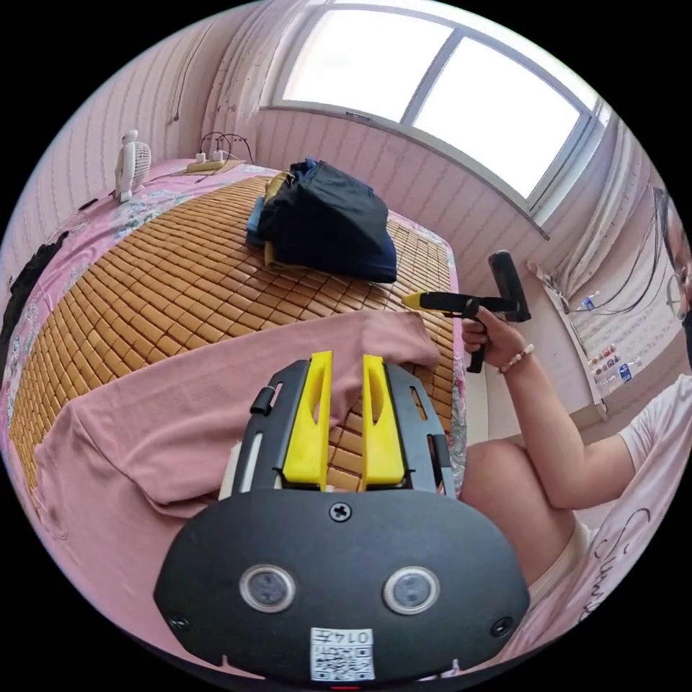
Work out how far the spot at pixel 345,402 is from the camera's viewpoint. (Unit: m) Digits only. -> 0.298
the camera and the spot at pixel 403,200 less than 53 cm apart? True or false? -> False
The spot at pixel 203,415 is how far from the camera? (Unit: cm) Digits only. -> 22.2
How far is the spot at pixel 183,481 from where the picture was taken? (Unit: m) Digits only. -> 0.156
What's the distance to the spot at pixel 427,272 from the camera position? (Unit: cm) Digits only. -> 59.6
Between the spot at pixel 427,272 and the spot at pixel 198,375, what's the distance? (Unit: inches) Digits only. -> 25.7
